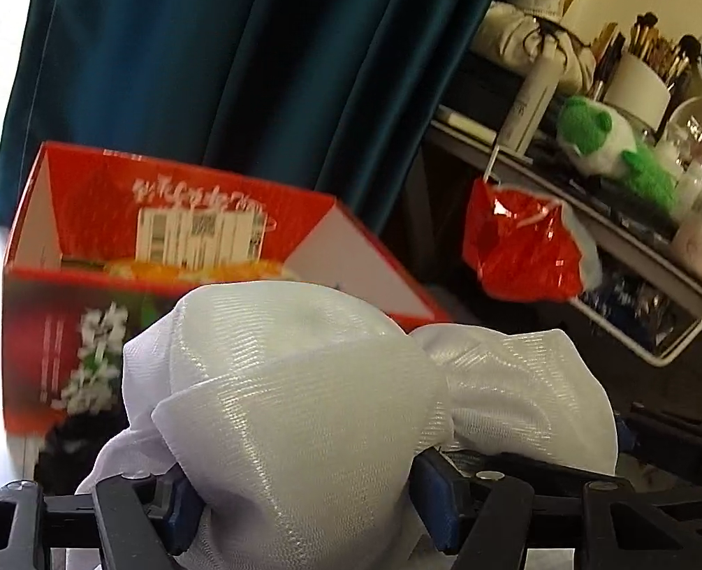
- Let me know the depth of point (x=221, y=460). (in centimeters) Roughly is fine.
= 10
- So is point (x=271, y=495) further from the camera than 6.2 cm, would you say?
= yes
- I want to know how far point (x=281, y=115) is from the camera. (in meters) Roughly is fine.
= 0.59
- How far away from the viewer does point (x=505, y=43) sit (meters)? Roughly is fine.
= 0.66
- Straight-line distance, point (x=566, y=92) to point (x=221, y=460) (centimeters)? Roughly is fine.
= 77
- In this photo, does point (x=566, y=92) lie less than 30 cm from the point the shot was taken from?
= no
